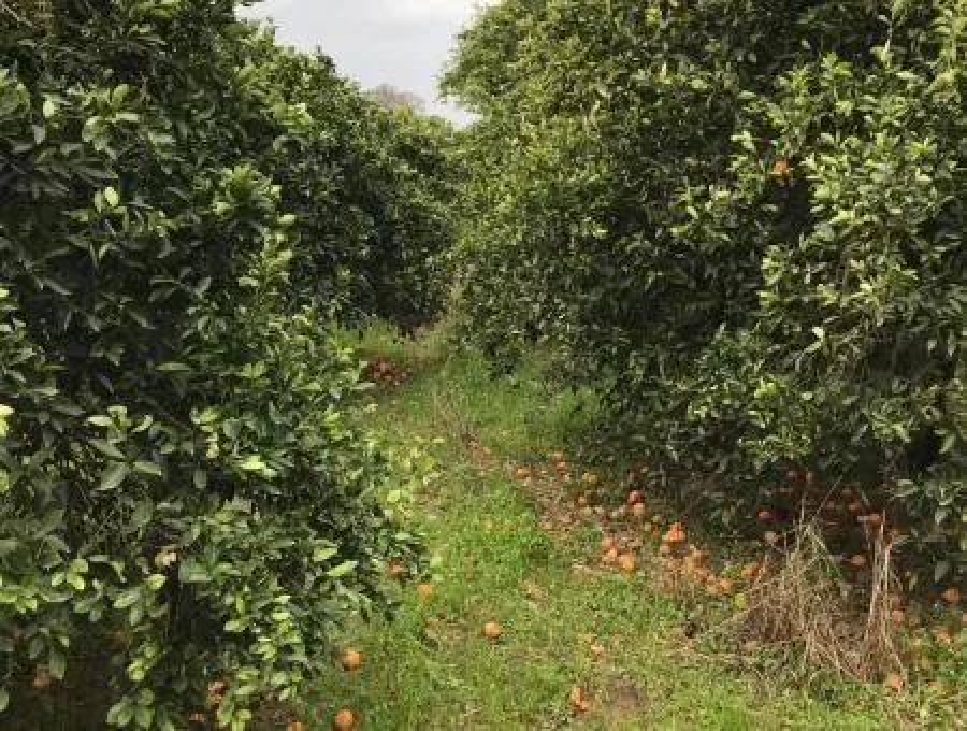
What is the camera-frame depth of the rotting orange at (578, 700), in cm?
501.6
